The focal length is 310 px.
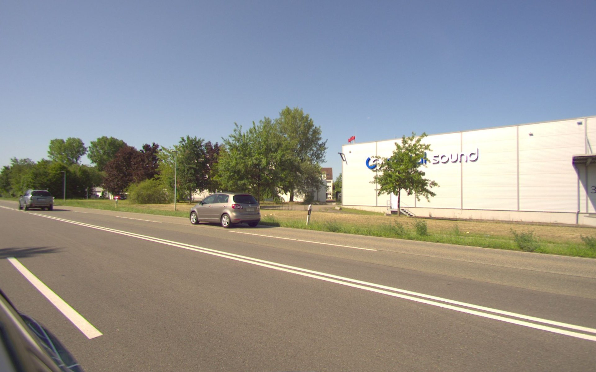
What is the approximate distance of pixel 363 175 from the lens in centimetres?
4152

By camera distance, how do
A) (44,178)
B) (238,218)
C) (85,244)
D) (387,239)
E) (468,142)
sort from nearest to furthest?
(85,244) → (387,239) → (238,218) → (468,142) → (44,178)

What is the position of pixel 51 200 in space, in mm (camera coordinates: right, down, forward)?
(-19453, 1216, 24901)

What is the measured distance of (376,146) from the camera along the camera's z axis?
1589 inches

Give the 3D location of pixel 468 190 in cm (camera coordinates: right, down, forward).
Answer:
(1877, 57, 3313)

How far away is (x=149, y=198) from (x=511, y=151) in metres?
41.2

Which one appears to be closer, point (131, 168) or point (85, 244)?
point (85, 244)

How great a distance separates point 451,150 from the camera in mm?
34439

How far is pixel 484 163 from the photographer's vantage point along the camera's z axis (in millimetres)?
32309

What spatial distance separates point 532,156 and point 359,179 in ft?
61.2

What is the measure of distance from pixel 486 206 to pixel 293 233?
2832cm

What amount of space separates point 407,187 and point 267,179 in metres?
12.5

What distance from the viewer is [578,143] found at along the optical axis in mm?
27573

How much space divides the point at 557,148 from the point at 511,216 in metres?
7.20

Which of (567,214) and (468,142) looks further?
(468,142)

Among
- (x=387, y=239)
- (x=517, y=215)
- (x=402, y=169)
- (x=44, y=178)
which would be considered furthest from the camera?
(x=44, y=178)

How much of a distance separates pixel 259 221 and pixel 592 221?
3025 centimetres

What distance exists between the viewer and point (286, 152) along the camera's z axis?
2895 cm

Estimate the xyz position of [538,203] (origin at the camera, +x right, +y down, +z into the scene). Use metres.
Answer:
(23.16, 1.68, 29.30)

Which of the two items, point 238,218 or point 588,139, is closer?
point 238,218

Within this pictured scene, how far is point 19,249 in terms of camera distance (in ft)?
26.5

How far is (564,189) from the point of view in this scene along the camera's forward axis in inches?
1107

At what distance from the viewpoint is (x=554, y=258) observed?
7.62 m
